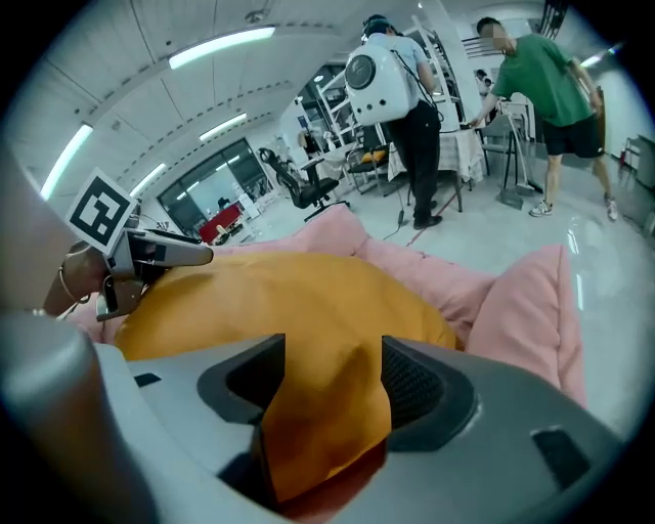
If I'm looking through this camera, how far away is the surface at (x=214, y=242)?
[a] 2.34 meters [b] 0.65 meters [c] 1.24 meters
[a]
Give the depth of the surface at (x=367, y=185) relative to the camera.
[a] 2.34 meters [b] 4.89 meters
[a]
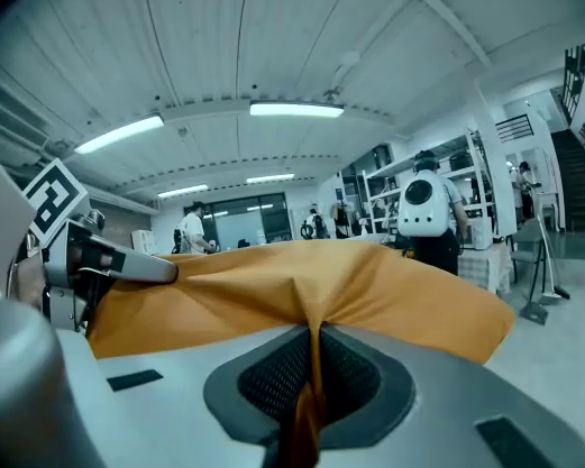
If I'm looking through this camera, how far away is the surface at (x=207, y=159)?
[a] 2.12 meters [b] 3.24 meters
[b]
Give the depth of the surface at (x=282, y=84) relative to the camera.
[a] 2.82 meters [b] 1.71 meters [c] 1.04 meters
[b]
